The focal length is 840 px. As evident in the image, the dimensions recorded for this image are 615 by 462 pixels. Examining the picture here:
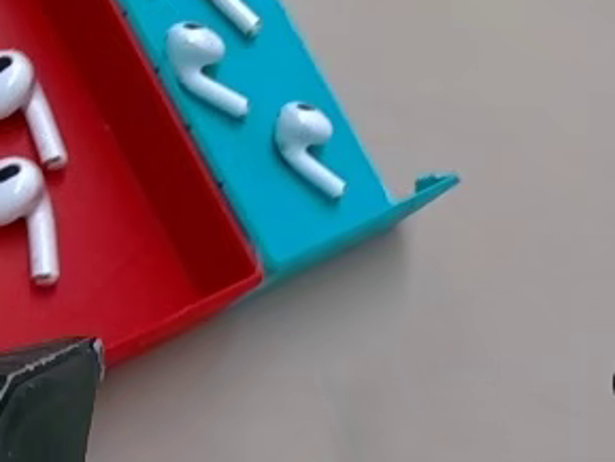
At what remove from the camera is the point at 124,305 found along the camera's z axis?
0.21 m

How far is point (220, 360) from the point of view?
0.22 m

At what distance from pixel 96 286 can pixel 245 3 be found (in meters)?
0.11

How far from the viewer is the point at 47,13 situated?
22.7cm

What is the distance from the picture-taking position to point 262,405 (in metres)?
0.22

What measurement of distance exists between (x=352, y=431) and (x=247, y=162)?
81mm

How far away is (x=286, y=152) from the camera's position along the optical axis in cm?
24.8

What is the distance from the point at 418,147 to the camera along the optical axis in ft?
0.92

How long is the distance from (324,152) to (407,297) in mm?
50

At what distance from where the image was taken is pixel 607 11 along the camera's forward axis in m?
0.37

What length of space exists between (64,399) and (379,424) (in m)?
0.15

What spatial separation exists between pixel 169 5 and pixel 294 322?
99 millimetres

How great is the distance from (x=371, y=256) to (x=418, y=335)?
27 millimetres

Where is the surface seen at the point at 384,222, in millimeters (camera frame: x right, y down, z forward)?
(21, -2, 239)

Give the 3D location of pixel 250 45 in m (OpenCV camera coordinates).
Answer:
(-0.017, -0.055, 0.260)

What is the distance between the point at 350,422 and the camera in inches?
8.95

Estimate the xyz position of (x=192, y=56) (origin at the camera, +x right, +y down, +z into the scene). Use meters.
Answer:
(-0.031, -0.048, 0.239)

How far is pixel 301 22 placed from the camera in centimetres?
27.8
